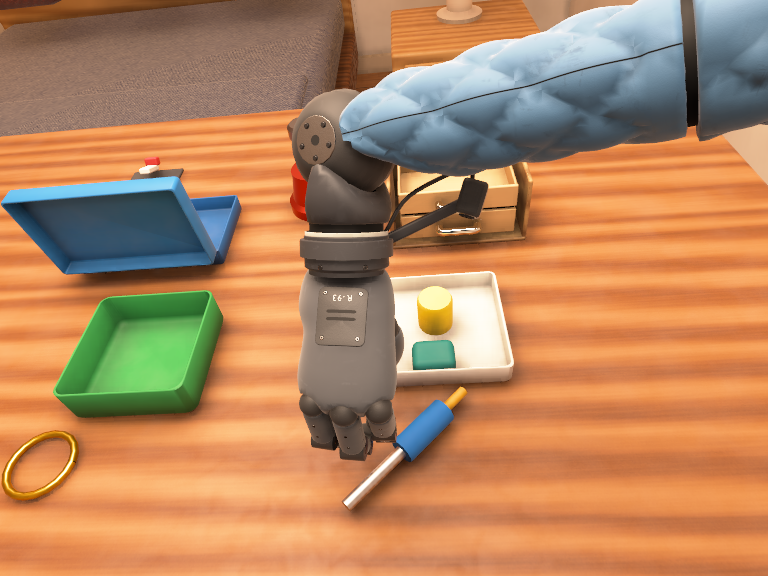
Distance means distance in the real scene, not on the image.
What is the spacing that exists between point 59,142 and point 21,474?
751 mm

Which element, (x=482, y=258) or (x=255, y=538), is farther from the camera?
(x=482, y=258)

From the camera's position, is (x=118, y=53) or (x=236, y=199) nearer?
(x=236, y=199)

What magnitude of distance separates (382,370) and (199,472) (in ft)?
0.896

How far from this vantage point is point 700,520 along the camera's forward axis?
420mm

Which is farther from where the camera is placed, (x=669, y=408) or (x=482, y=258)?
(x=482, y=258)

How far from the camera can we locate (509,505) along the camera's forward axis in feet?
1.452

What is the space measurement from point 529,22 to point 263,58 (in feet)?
3.456

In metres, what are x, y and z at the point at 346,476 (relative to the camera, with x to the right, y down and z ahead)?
(-0.035, 0.178, 0.475)

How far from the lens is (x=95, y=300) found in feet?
2.225

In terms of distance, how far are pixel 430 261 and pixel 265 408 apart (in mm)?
281

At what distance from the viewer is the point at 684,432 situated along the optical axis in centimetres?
47.3

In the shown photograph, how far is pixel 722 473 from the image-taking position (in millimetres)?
444

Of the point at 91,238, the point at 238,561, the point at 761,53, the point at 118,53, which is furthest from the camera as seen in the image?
the point at 118,53

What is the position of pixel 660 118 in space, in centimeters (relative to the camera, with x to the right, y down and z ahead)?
(12.8, -7.9, 23.4)

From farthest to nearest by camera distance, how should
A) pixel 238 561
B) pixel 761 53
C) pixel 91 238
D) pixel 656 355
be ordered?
1. pixel 91 238
2. pixel 656 355
3. pixel 238 561
4. pixel 761 53

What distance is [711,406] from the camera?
488 mm

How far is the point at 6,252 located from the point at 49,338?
238 mm

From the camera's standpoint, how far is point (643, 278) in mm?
610

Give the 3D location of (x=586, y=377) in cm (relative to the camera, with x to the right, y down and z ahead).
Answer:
(21.0, 9.3, 52.4)

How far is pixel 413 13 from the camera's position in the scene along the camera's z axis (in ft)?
6.822

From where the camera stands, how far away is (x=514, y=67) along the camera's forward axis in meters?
0.254

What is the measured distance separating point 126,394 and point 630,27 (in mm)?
518
